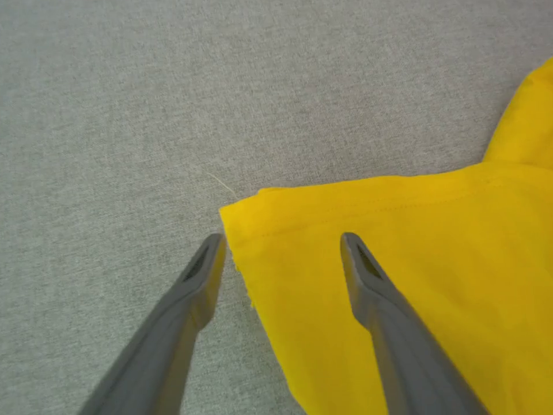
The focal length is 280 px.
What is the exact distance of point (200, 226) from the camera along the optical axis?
0.150 meters

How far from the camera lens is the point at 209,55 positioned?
18.3 centimetres

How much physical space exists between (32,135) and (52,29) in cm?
8.7

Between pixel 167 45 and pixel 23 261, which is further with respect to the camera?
pixel 167 45

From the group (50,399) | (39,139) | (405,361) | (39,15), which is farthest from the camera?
(39,15)

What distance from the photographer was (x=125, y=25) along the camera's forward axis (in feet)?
0.640

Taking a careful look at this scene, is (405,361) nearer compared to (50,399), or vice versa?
(405,361)

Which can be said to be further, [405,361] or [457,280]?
[457,280]

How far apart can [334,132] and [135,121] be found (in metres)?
0.116

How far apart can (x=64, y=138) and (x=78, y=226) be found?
5.6 centimetres

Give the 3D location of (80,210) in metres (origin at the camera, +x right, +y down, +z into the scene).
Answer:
(-0.104, 0.001, 0.156)

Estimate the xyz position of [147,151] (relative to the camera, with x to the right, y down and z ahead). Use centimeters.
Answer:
(-7.2, -3.1, 16.3)

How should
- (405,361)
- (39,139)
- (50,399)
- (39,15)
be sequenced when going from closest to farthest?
(405,361)
(50,399)
(39,139)
(39,15)

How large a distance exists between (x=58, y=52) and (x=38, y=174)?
0.297 ft

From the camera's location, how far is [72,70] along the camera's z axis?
18.4 centimetres

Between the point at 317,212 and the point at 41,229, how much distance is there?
144mm

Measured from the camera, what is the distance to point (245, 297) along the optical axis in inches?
5.55

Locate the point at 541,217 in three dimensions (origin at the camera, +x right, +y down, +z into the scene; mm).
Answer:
(146, 5, 145)

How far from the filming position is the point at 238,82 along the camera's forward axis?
0.576 feet

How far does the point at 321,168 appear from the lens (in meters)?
0.156

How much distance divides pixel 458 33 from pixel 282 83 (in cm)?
13.5

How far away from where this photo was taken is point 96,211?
0.508 feet

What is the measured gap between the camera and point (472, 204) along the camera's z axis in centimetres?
14.9
